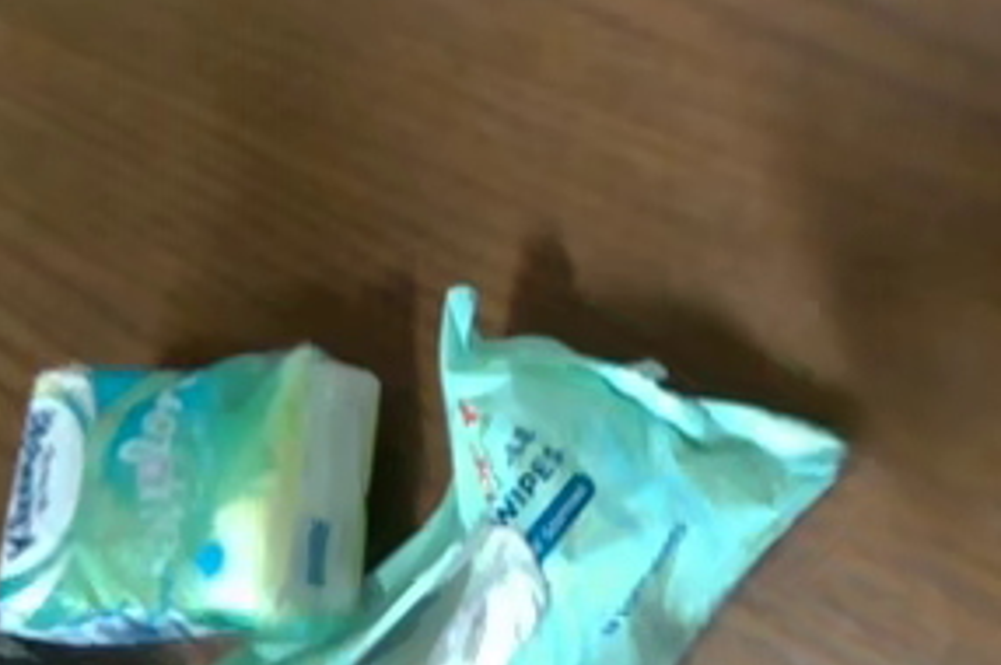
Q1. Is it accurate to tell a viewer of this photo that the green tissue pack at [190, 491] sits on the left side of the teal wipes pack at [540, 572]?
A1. yes

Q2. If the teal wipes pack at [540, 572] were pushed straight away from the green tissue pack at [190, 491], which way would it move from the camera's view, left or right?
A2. right

